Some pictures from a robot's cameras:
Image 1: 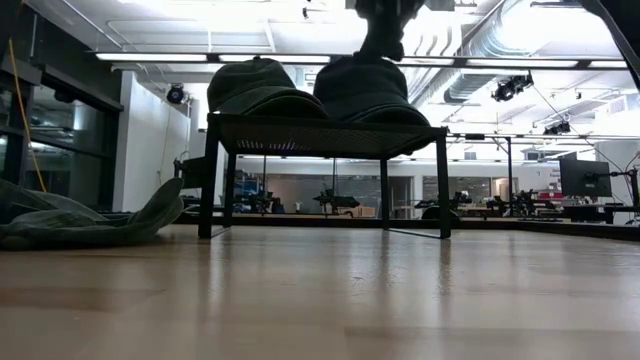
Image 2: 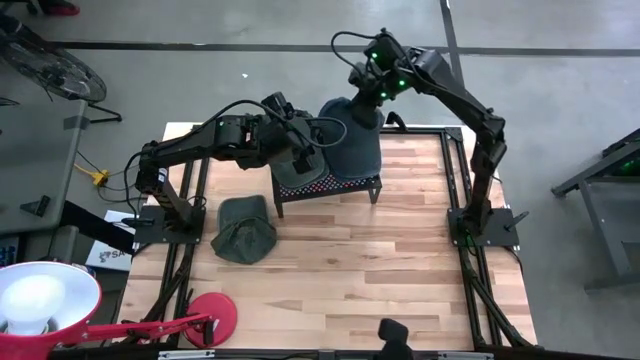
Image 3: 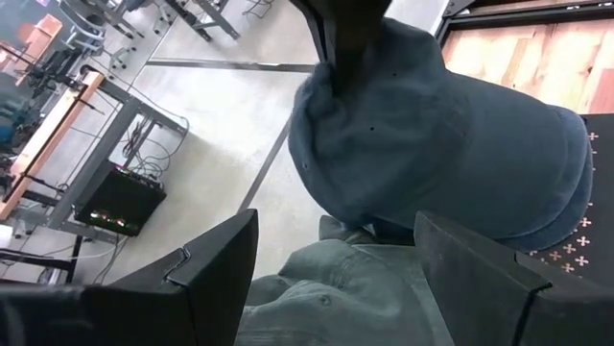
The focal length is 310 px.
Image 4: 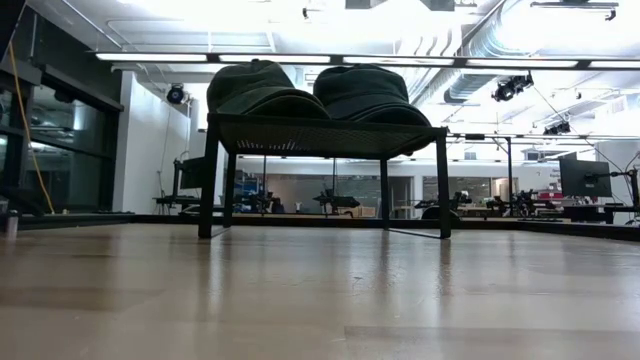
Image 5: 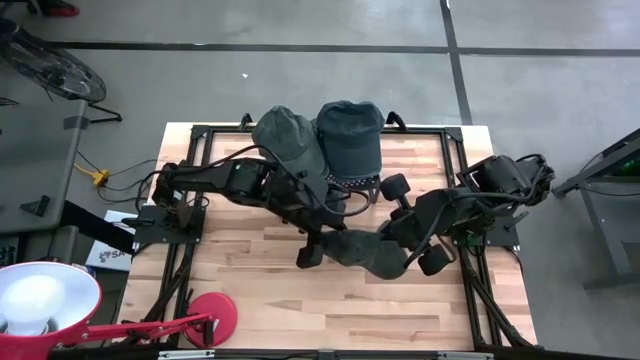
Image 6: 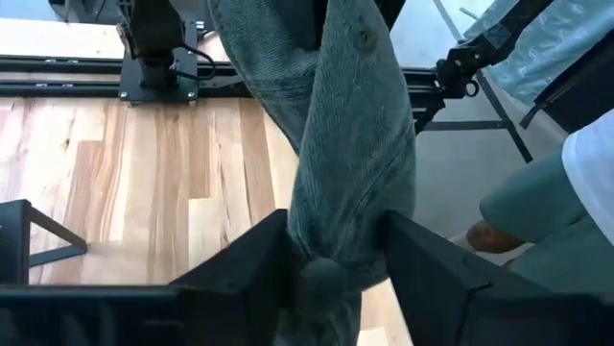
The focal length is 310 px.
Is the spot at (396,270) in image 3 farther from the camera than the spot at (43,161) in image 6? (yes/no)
No.
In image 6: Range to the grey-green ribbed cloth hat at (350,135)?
Around 10 cm.
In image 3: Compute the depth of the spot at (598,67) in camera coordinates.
Around 44 cm.
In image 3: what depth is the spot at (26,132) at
Around 305 cm.
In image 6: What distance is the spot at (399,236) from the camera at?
Around 9 cm.
